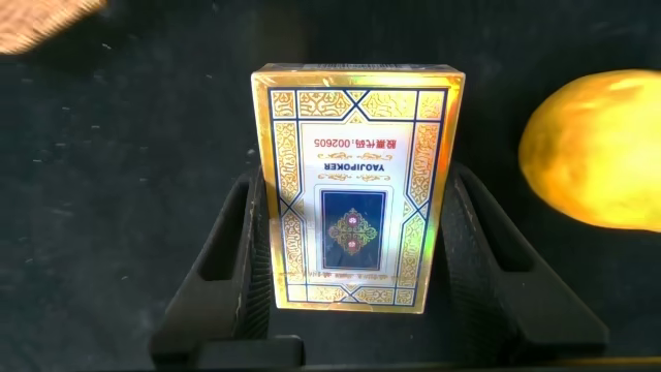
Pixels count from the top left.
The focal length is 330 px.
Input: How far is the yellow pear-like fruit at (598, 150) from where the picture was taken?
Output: The distance between the camera and the yellow pear-like fruit at (598, 150) comes out to 132mm.
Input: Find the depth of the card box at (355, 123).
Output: The estimated depth of the card box at (355, 123) from the camera is 96mm.
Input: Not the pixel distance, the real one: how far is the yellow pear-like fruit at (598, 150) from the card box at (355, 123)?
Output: The estimated distance from the card box at (355, 123) to the yellow pear-like fruit at (598, 150) is 107mm.
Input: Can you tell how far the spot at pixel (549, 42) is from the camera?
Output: Seen from the camera, the spot at pixel (549, 42) lies at a depth of 166mm.
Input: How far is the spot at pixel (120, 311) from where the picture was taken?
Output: The camera depth at the spot at pixel (120, 311) is 235mm.
